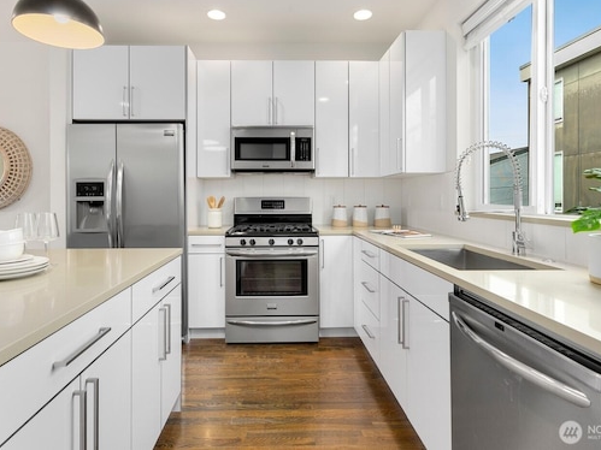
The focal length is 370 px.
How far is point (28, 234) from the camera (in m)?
1.339
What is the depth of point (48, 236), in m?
1.362
